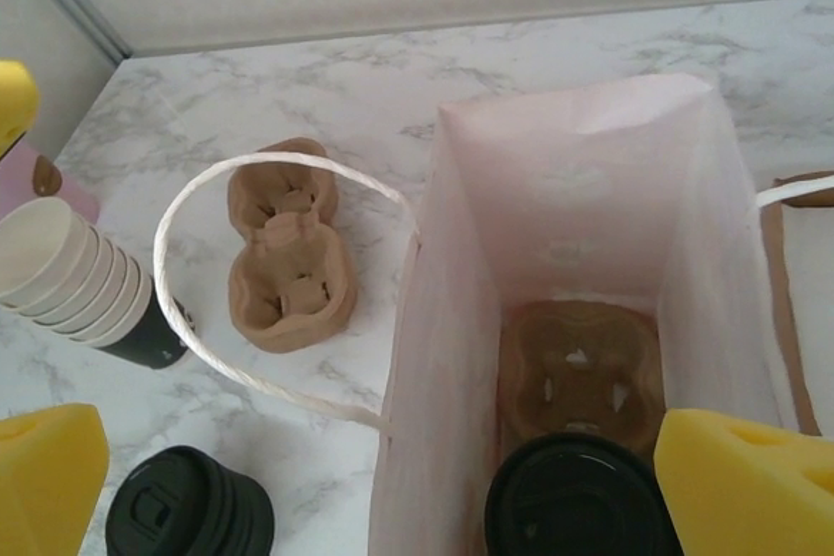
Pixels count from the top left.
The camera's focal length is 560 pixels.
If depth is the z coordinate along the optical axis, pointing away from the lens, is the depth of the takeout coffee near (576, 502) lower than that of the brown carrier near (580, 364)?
yes
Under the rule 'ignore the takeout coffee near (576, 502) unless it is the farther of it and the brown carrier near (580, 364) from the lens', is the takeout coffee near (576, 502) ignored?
yes
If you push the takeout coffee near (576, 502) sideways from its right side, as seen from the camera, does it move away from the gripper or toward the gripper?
toward the gripper
